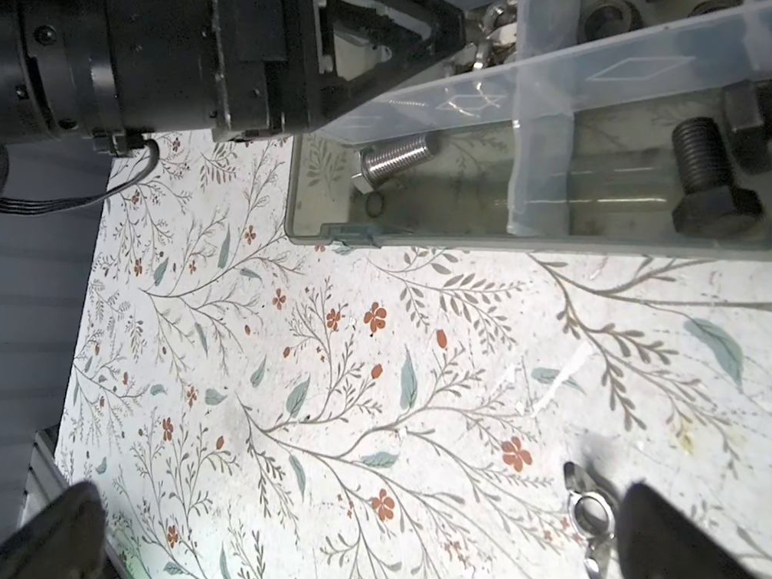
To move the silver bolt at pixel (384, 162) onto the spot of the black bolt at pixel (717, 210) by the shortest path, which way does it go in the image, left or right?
Right.

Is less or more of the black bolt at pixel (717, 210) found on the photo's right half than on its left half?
More.

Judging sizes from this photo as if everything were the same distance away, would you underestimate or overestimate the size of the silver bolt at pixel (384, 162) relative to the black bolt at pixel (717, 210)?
Underestimate.

